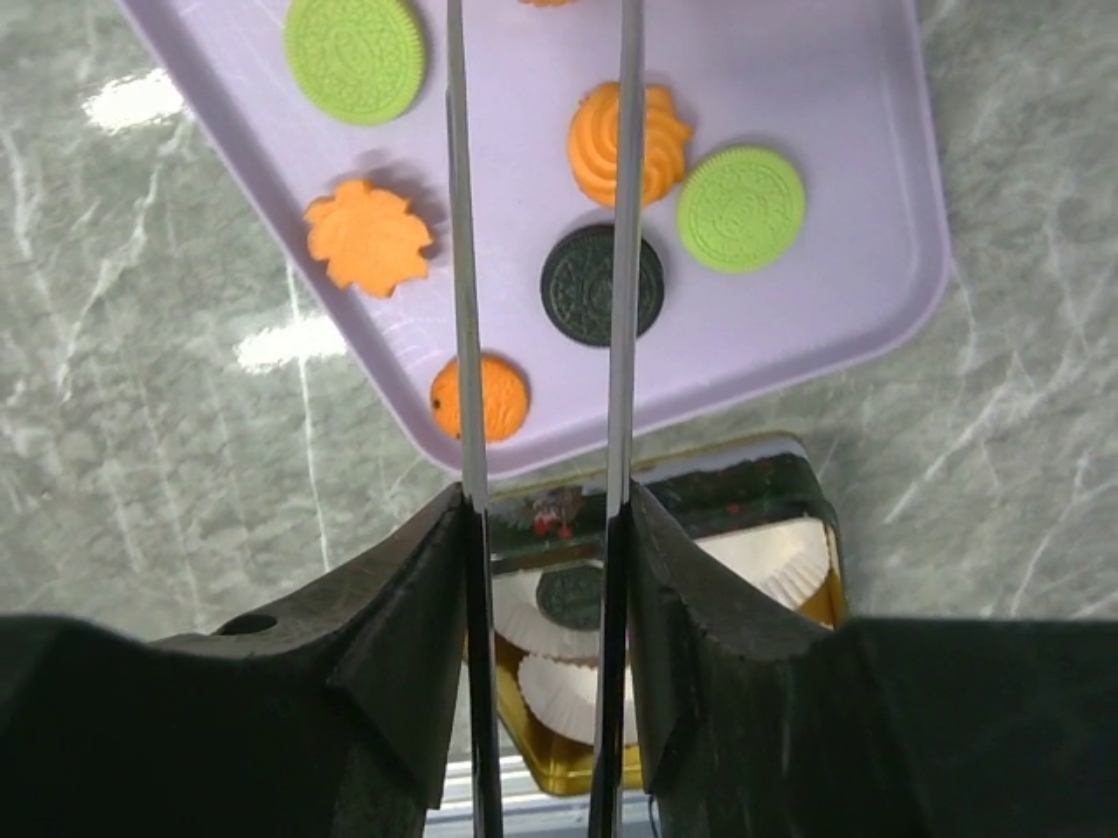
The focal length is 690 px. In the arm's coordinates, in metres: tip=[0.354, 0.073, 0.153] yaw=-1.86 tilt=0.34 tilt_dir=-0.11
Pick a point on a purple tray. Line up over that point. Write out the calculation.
Purple tray: at (816, 79)
Where the gripper would land: (581, 294)
Offset right in the picture ≈ 0.075 m
Offset up in the picture ≈ 0.070 m
Picture right, in the arm's axes = (cos(yaw), sin(yaw)) = (cos(-1.86), sin(-1.86)) = (-0.285, -0.958)
Picture up, in the arm's axes = (-sin(yaw), cos(yaw)) = (0.958, -0.285)
Move = offset right × picture right + offset up × picture up = 0.075 × (-0.285, -0.958) + 0.070 × (0.958, -0.285) = (0.046, -0.092) m
New position = tip + move = (0.354, 0.073) + (0.046, -0.092) = (0.400, -0.019) m
Distance to move = √(0.046² + (-0.092)²) = 0.103 m
Lined up to begin with (within 0.02 m)? 0.103 ≥ 0.02, so no
